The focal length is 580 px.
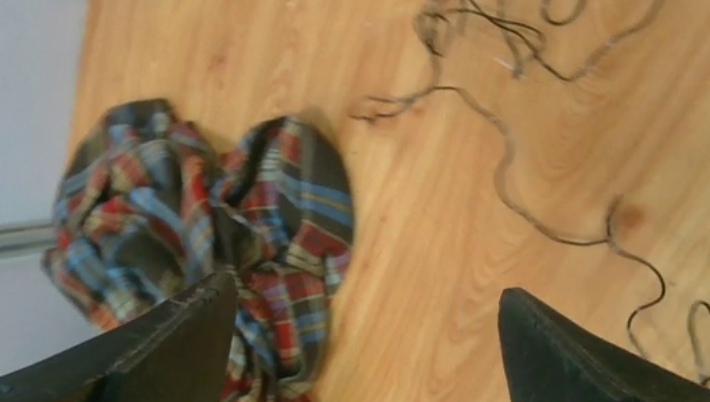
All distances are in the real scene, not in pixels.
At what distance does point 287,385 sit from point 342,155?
0.177m

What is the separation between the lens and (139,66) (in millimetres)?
577

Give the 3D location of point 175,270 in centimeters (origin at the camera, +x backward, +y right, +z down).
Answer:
(-45.3, -13.9, 5.5)

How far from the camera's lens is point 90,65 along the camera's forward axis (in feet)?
2.110

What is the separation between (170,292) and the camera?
44.9cm

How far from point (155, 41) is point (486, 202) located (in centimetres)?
37.3

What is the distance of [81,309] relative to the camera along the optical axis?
0.518 meters

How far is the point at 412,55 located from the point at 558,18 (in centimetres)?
9.4

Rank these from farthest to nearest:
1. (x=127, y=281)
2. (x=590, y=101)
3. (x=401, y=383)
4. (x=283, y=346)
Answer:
1. (x=127, y=281)
2. (x=283, y=346)
3. (x=401, y=383)
4. (x=590, y=101)

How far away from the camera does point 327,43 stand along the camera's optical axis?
1.347ft

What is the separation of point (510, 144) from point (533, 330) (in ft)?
0.738

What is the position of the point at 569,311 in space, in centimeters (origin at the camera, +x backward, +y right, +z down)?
(-31.3, 11.8, 6.0)

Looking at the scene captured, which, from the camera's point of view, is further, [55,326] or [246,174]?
[55,326]

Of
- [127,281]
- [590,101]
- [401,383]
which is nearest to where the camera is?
[590,101]

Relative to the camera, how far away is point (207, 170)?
17.73 inches

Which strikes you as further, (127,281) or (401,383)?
(127,281)

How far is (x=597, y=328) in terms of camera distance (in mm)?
304

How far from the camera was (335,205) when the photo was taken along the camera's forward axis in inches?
15.93

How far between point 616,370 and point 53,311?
674 millimetres

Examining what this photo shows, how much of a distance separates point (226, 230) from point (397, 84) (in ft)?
0.527

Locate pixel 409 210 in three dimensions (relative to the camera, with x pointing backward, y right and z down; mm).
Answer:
(-379, 36, 6)

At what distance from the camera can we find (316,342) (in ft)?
1.385

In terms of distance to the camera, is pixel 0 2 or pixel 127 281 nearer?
pixel 127 281
